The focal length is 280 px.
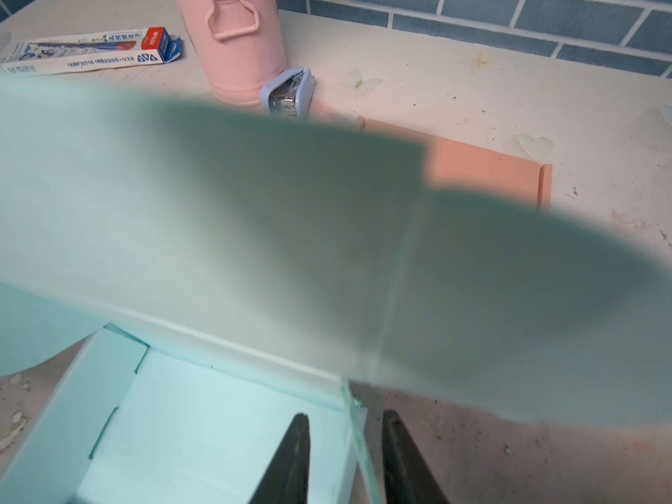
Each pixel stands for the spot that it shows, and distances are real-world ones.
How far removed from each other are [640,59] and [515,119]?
0.202 metres

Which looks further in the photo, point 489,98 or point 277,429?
point 489,98

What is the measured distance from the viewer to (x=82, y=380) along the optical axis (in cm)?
16.0

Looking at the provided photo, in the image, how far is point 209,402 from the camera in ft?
0.603

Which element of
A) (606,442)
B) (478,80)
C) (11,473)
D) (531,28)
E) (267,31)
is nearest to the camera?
(11,473)

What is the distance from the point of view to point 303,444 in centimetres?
7.6

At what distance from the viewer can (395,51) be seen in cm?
36.8

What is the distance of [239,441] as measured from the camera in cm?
17.3

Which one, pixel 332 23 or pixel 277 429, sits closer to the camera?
pixel 277 429

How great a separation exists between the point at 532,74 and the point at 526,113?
7.0 cm

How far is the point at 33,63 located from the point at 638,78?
2.325ft

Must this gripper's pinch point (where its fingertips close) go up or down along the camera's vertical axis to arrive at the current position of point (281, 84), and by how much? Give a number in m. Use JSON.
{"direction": "up", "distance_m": 0.216}

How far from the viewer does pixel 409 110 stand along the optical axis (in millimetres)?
315

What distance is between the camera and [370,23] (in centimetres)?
42.4

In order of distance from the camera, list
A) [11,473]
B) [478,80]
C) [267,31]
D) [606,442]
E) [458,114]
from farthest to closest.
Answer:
[478,80] → [458,114] → [267,31] → [606,442] → [11,473]

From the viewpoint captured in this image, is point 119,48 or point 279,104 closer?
point 279,104

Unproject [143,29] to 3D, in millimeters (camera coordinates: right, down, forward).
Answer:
(-245, -264, 379)

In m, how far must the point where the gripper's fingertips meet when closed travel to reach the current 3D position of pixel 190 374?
0.143

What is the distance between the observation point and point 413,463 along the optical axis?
6.8 cm

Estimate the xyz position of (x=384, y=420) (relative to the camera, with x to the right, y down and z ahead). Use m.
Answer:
(0.015, 0.049, 0.086)

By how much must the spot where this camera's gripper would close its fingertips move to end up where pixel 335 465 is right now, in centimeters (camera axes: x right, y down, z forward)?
(-0.1, 6.5, 7.3)

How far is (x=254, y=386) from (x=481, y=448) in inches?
5.81

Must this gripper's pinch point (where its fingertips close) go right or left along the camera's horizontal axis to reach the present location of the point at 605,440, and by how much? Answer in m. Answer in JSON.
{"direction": "right", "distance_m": 0.167}

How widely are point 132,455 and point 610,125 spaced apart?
1.619 feet

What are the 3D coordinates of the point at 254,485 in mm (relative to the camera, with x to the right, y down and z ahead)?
(-48, 128, 162)

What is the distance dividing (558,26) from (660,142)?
175mm

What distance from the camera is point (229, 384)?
188 millimetres
